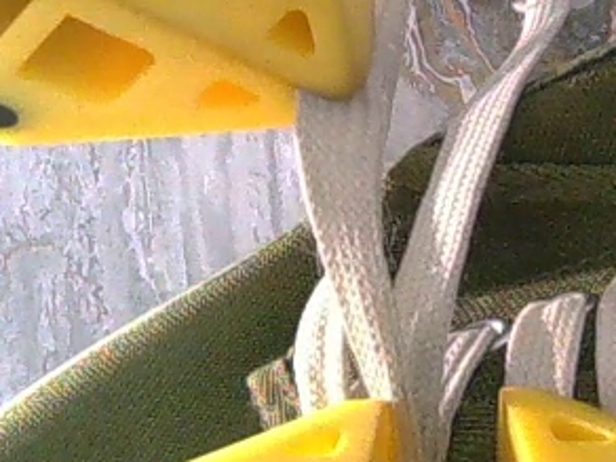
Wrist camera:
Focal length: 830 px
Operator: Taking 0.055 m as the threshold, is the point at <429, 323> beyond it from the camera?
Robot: Yes.
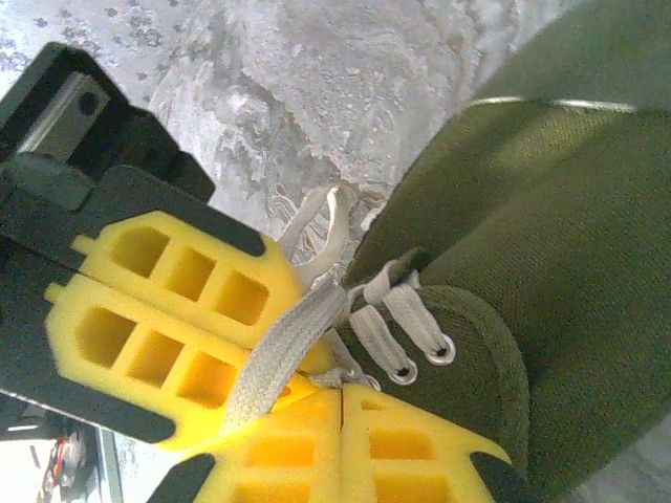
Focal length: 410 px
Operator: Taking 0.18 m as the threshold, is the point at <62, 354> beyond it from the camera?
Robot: No.
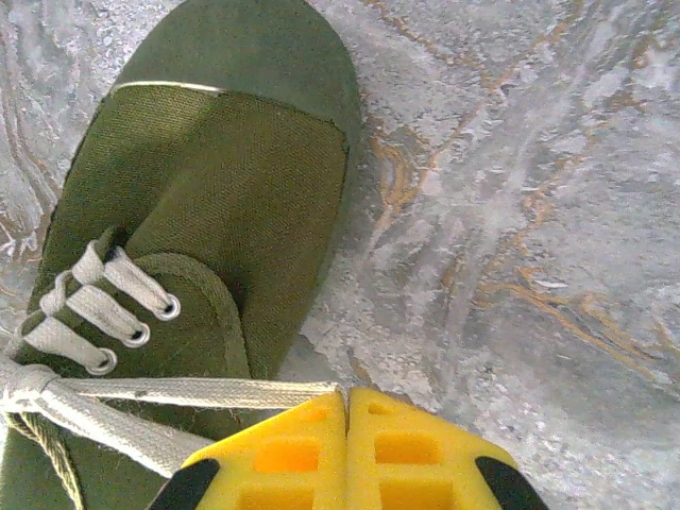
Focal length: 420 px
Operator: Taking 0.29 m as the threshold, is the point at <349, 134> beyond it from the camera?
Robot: No.
